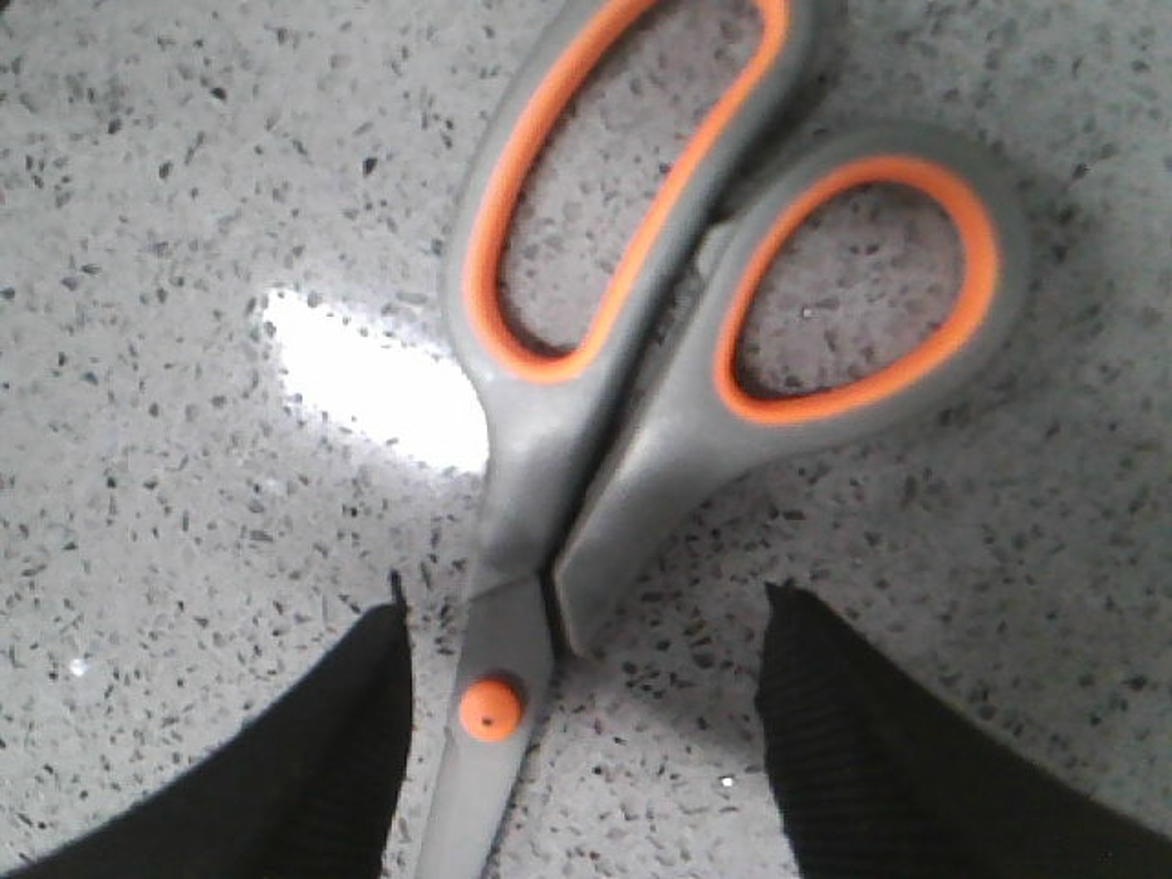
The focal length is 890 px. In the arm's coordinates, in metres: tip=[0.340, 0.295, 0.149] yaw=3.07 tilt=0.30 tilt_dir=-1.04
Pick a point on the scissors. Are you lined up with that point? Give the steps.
Scissors: pixel (533, 531)
Going straight down, the gripper lands at: (618, 616)
Offset right in the image ≈ -0.012 m
Offset up in the image ≈ 0.013 m
Image right, in the arm's axes = (cos(yaw), sin(yaw)) = (cos(3.07), sin(3.07)) = (-0.997, 0.072)
Image up, in the arm's axes = (-sin(yaw), cos(yaw)) = (-0.072, -0.997)
Move = offset right × image right + offset up × image up = -0.012 × (-0.997, 0.072) + 0.013 × (-0.072, -0.997) = (0.011, -0.014) m
New position = tip + move = (0.340, 0.295) + (0.011, -0.014) = (0.351, 0.281) m
Length of the move = √(0.011² + (-0.014)²) = 0.018 m
Lined up (within 0.02 m)? 0.018 < 0.02, so yes
